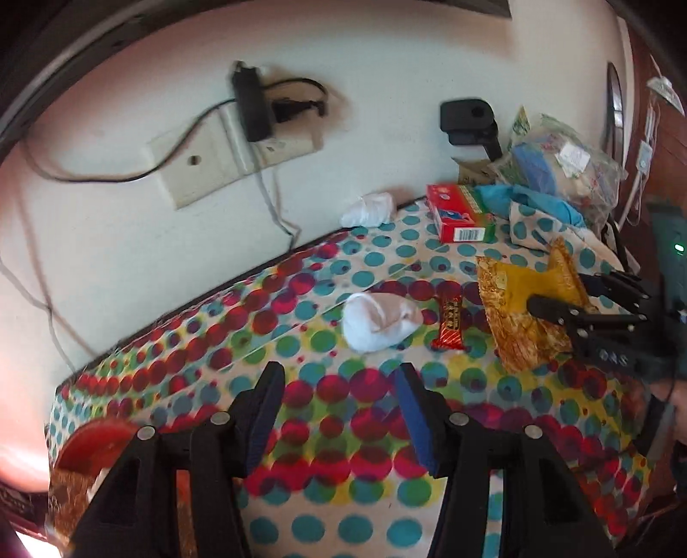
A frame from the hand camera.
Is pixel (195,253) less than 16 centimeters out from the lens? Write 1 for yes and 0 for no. 0
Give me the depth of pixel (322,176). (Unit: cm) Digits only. 30.3
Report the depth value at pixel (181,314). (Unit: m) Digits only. 0.299
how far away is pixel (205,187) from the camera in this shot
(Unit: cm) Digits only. 24.1
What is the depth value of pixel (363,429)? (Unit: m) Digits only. 0.183
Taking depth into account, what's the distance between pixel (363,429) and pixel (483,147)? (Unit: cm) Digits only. 44.1
